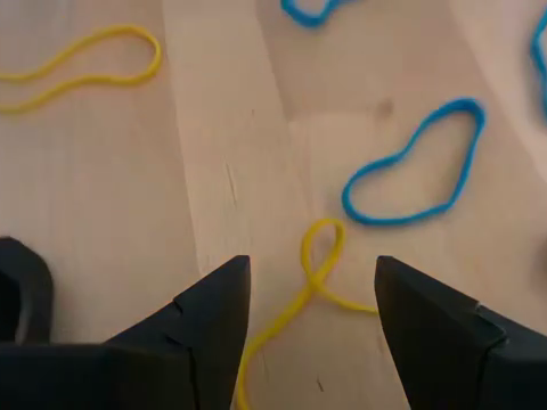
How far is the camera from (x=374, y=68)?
0.17 m

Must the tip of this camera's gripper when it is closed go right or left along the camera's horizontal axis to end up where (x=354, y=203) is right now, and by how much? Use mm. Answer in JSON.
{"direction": "right", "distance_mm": 21}

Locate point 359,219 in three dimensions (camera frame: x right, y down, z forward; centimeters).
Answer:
(3.3, 0.6, 14.2)

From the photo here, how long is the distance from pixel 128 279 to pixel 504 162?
15.7cm

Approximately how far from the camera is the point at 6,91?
0.17m

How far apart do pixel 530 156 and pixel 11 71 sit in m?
0.24

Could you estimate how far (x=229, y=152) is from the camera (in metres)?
0.16

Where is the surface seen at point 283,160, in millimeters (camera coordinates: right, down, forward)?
(4, -19, 154)

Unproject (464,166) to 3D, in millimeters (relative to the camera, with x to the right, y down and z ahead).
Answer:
(78, -15, 149)

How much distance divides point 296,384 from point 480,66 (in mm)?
159

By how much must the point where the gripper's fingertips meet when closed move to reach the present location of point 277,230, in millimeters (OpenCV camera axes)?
(-10, -10, 34)

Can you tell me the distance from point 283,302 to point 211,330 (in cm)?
7.0

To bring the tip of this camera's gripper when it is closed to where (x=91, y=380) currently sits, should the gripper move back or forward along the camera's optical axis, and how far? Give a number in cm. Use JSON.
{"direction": "back", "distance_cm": 7.3}

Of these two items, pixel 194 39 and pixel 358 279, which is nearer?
pixel 358 279

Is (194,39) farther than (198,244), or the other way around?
(194,39)

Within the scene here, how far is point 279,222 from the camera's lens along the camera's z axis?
0.14m

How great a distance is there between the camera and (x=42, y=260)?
14.0 cm

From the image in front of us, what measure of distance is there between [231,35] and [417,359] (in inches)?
6.42

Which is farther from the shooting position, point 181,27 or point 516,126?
point 181,27

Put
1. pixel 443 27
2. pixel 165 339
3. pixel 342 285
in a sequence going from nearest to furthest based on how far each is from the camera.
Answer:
pixel 165 339 → pixel 342 285 → pixel 443 27

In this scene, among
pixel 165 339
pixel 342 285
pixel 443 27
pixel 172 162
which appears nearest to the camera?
pixel 165 339

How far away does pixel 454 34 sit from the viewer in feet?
0.58

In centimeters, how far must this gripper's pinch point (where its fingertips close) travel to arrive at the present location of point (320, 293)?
2.8

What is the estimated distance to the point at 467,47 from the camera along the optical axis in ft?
0.57

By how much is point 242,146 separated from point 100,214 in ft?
0.21

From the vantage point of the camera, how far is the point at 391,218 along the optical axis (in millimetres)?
143

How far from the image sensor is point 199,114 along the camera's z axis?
16.4 centimetres
